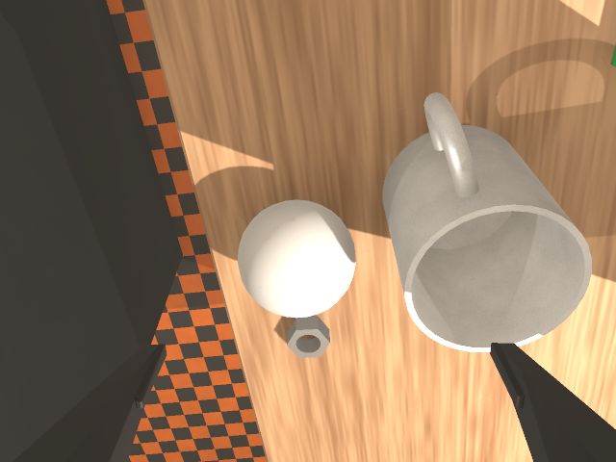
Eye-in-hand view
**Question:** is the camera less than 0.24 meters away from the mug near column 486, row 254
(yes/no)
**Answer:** No.

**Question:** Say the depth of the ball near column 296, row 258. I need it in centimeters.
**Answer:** 27.6 centimeters.

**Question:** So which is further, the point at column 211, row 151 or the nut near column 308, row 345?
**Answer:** The nut near column 308, row 345.

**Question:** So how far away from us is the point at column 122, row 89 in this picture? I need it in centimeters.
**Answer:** 93.0 centimeters.

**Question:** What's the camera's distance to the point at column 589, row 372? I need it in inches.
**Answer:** 15.8 inches.

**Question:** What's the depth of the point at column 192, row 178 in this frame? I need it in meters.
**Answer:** 0.321 meters.

